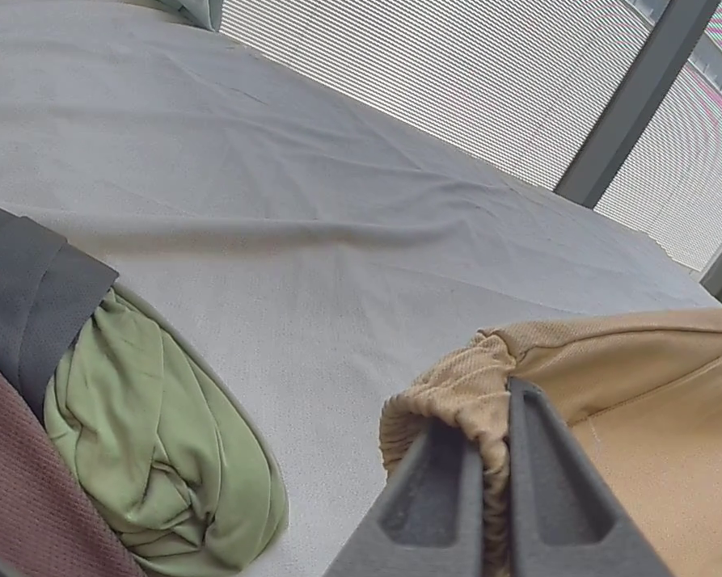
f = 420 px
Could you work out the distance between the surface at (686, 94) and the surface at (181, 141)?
153.3 cm.
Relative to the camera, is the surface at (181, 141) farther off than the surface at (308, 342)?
Yes.
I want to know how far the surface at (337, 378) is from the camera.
31.7 cm.
